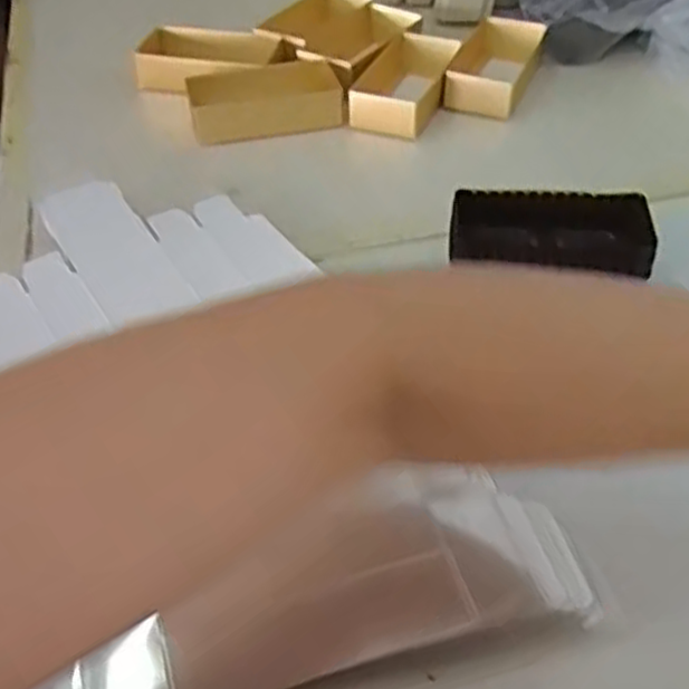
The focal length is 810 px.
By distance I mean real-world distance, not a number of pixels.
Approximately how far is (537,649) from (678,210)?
34.6 centimetres

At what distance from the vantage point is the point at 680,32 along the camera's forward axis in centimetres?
66.2

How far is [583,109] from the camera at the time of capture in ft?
2.128

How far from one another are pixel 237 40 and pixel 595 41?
0.305 meters

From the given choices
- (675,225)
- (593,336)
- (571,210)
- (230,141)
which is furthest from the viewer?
(230,141)

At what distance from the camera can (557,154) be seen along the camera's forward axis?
0.606 meters

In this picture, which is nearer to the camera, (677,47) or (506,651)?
(506,651)

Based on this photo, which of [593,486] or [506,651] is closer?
[506,651]

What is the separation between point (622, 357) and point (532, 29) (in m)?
0.517

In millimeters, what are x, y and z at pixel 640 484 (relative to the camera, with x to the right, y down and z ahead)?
(137, 65, 376)

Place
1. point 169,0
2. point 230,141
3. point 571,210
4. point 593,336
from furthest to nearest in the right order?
point 169,0
point 230,141
point 571,210
point 593,336

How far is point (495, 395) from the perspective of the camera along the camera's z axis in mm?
253

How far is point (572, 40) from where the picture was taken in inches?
26.81

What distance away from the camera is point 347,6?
2.417 ft

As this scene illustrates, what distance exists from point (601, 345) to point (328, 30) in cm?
57.8

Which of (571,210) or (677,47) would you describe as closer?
(571,210)

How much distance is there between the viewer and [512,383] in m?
0.252

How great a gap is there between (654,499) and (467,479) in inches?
3.67

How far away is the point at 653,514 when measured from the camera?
368 millimetres

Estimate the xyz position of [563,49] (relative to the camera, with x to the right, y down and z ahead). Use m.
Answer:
(0.185, -0.249, 0.686)

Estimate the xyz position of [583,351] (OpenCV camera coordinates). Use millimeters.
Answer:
(74, 2, 252)

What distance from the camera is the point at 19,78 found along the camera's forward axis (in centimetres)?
69.1

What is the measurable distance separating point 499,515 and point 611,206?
220mm
